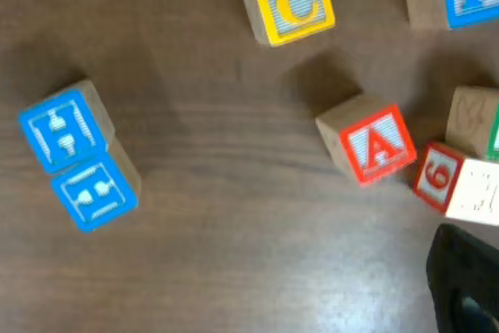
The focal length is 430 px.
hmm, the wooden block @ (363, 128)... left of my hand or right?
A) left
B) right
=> B
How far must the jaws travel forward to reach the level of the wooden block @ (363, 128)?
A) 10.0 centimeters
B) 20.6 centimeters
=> A
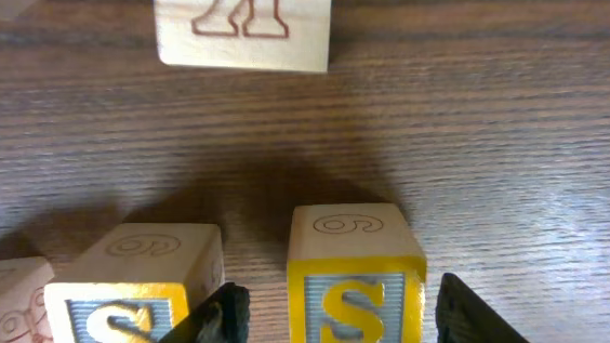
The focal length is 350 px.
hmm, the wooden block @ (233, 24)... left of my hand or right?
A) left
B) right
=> A
